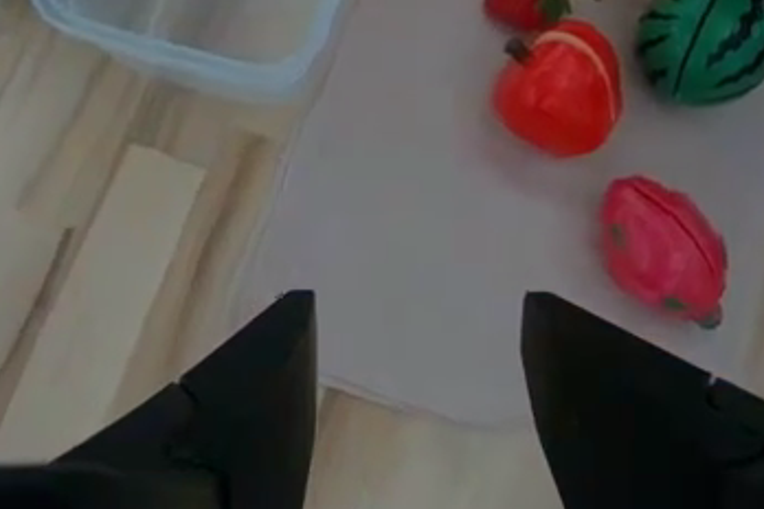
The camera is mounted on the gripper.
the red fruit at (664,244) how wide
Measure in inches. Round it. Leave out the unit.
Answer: 2
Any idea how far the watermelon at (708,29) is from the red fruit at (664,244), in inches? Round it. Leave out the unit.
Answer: 4
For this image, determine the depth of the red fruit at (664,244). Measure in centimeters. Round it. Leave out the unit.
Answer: 31
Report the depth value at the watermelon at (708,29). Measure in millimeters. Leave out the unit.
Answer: 315
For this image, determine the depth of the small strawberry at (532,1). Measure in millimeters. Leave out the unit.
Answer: 349
